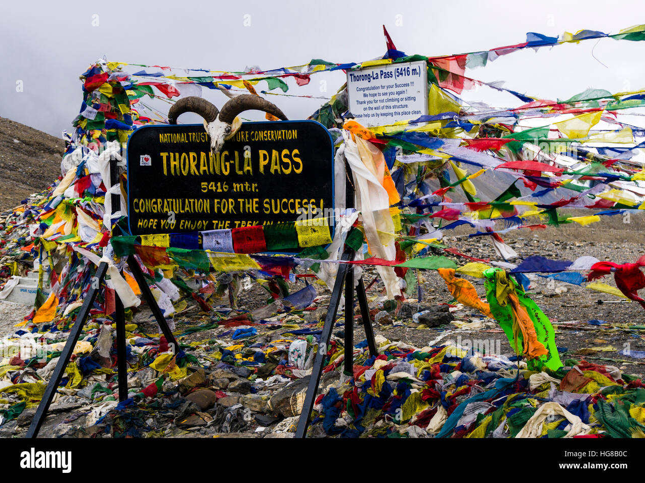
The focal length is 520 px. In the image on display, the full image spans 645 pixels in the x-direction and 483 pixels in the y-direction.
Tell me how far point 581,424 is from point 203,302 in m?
6.45

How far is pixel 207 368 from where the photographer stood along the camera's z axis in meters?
5.95

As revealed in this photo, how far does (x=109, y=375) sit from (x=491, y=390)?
432cm

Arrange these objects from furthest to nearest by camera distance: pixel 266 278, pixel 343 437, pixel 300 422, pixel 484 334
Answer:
pixel 266 278
pixel 484 334
pixel 343 437
pixel 300 422

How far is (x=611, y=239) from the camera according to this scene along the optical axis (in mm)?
18990

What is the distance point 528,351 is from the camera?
3.34 metres

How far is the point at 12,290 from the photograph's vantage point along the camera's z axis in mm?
9670

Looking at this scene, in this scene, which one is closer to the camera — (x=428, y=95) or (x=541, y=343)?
(x=541, y=343)

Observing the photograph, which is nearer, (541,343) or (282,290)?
(541,343)

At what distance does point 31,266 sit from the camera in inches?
486

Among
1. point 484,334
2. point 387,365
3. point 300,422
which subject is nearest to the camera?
point 300,422

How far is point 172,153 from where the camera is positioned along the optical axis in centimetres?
425

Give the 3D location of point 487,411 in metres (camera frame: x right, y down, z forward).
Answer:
(1.15, 1.18, 3.64)

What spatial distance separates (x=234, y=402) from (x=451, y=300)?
535 centimetres

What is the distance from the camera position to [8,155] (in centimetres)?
3421

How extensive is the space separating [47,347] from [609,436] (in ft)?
21.2

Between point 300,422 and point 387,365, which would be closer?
point 300,422

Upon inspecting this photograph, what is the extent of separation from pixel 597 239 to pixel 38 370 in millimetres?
18591

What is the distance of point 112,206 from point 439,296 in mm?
6631

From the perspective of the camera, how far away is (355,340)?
6745 mm

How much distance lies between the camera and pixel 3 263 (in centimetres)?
1282

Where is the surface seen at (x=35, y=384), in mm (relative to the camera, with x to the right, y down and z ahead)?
(-3086, 1538, 5644)

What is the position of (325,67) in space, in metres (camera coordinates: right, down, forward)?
(0.04, -2.50, 7.54)
